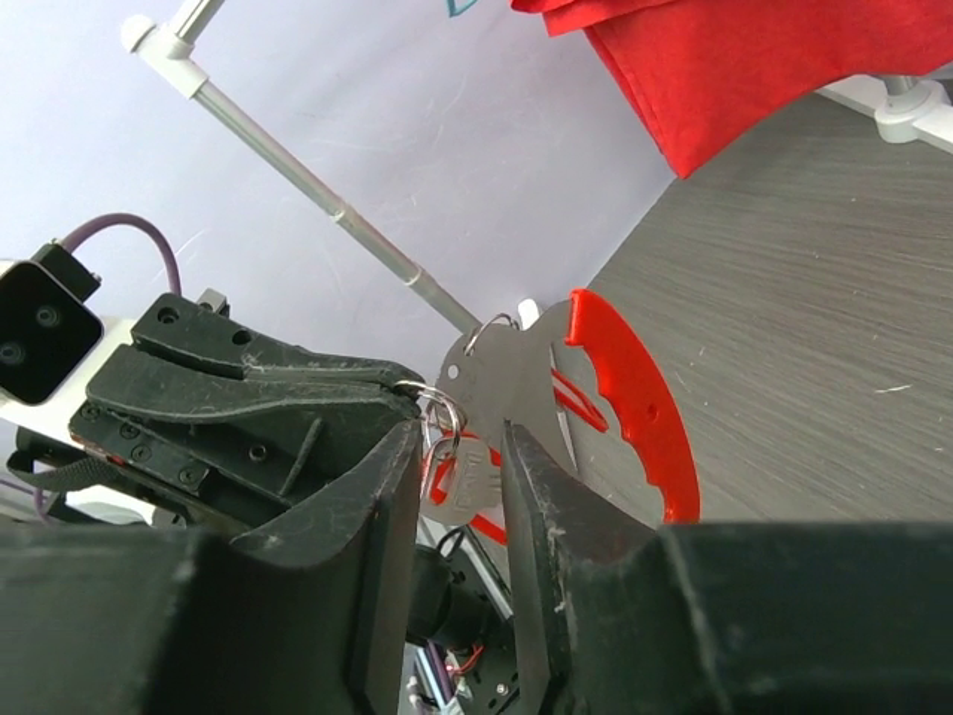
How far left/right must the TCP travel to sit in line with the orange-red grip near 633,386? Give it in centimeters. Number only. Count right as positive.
5.9
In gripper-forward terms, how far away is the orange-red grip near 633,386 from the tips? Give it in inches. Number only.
1.6
